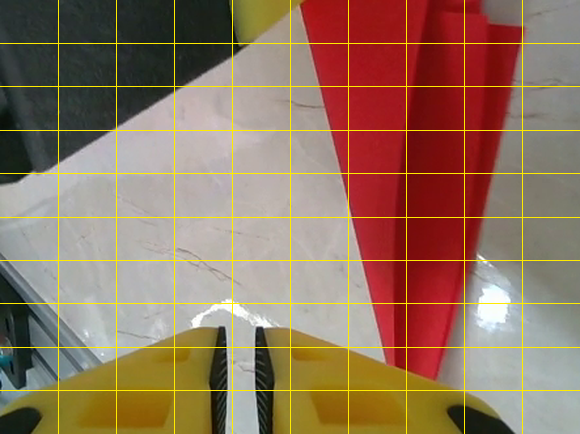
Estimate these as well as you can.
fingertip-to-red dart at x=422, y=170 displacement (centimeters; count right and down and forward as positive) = (3.9, -2.2, 3.0)
